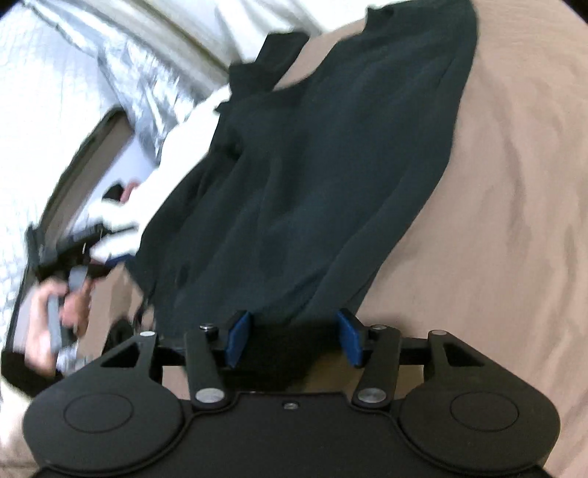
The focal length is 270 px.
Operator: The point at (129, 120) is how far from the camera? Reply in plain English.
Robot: Depth: 1046 mm.
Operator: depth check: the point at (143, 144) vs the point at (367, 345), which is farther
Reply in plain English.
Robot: The point at (143, 144), it's more distant.
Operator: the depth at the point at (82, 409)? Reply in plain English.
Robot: Around 42 mm.
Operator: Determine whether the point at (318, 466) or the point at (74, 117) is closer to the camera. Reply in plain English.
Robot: The point at (318, 466), by the look of it.
